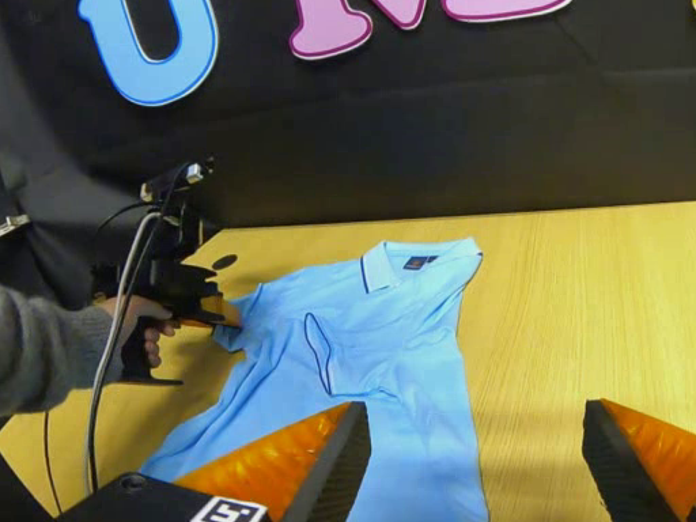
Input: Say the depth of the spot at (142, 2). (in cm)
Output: Approximately 53.1 centimetres
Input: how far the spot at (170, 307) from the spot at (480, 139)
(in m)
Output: Approximately 0.445 metres
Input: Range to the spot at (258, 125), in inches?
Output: Approximately 25.6 inches
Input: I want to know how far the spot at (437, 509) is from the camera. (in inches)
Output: Approximately 10.1 inches
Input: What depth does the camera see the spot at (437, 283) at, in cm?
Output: Approximately 51.6 centimetres
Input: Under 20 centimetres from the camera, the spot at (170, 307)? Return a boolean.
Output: False
